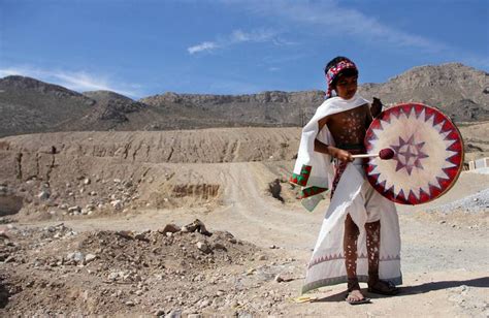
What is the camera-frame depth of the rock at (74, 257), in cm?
744.7
